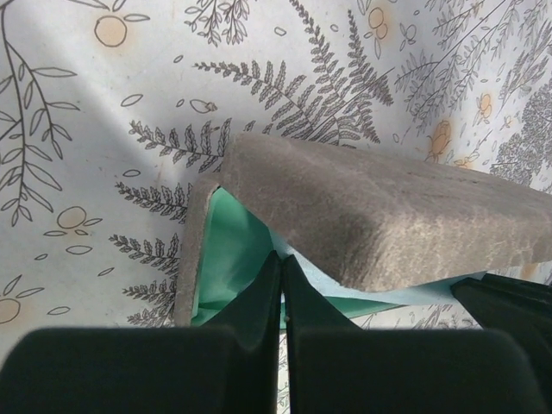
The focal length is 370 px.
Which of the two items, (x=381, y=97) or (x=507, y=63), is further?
(x=507, y=63)

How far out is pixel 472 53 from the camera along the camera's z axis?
199mm

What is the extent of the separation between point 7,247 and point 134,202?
3.7 cm

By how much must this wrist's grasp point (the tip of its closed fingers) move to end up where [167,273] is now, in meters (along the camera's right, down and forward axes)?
(-0.044, 0.005, -0.010)

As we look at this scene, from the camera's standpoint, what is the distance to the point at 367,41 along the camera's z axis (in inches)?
6.18

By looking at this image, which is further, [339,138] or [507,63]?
[507,63]

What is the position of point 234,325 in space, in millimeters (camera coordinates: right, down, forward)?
(-9, 25, 77)

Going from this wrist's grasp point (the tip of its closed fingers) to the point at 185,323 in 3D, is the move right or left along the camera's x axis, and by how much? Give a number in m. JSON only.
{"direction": "left", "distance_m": 0.037}

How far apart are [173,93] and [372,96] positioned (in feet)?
0.301

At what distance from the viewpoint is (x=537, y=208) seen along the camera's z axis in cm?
11.8

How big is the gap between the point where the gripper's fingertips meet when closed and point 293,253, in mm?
8

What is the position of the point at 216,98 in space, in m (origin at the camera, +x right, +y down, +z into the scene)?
(-0.020, -0.037, 0.129)

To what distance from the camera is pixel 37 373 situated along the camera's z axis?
0.104 ft

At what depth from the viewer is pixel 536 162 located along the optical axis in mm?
291

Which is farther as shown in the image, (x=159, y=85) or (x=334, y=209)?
(x=159, y=85)

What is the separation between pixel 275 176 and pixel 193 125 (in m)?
0.052

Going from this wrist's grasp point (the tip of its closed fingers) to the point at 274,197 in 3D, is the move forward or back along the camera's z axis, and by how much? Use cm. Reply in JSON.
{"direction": "back", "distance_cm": 6.2}

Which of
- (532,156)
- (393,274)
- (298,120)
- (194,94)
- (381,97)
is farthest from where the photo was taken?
(532,156)

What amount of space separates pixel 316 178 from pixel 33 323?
0.340ft

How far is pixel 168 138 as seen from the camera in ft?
0.406

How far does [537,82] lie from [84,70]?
0.923 feet

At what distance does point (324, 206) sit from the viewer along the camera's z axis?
0.242ft

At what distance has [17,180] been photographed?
0.104 metres

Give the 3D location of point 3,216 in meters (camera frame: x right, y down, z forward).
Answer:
(-0.076, 0.003, 0.105)

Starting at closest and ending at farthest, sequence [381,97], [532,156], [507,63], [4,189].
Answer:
[4,189]
[381,97]
[507,63]
[532,156]

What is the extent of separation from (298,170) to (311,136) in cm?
7.7

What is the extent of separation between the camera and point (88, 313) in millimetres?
127
